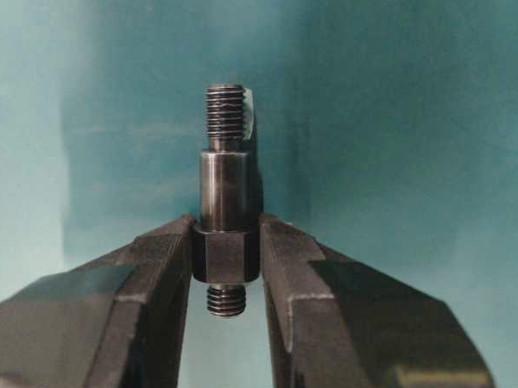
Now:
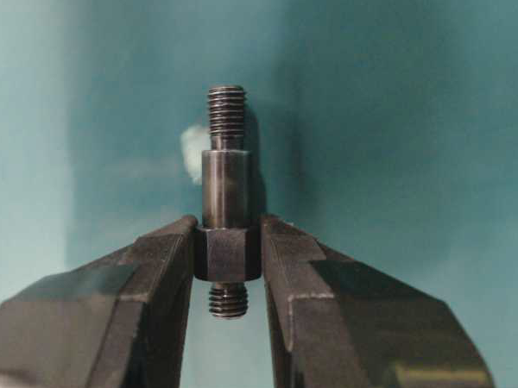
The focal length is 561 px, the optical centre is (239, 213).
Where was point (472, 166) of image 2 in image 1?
[517, 124]
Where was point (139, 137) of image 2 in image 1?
[156, 86]
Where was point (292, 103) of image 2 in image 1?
[325, 50]
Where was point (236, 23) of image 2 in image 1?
out of view
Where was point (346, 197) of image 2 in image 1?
[379, 156]
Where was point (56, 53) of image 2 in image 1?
out of view
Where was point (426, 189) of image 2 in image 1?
[466, 148]
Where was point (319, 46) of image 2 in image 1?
out of view
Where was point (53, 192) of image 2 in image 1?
[61, 145]
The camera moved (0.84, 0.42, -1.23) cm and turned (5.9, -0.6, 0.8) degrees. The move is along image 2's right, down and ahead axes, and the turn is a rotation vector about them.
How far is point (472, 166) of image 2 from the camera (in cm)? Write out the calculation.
Match in image 1: (517, 124)
Lens distortion: small
With the camera's turn undone = (517, 124) rotated by (-5.9, 0.6, -0.8) degrees = (520, 178)
Parallax in x = 520 - 472 = 48 px
Pixels from centre = 520 - 239 = 281 px
Depth = (focal length × move right - pixels from centre × move ahead) / parallax = (561 × 0.84 - 281 × (-1.23)) / 48 = (471.24 - (-345.63)) / 48 = 816.87 / 48 = 17.0 cm
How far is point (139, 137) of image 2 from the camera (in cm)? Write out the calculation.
Match in image 1: (156, 86)
Lens distortion: small
With the camera's turn undone = (156, 86) rotated by (-5.9, 0.6, -0.8) degrees = (162, 147)
Parallax in x = 162 - 139 = 23 px
Pixels from centre = 162 - 239 = -77 px
Depth = (focal length × move right - pixels from centre × move ahead) / parallax = (561 × 0.84 - (-77) × (-1.23)) / 23 = (471.24 - 94.71) / 23 = 376.53 / 23 = 16.4 cm
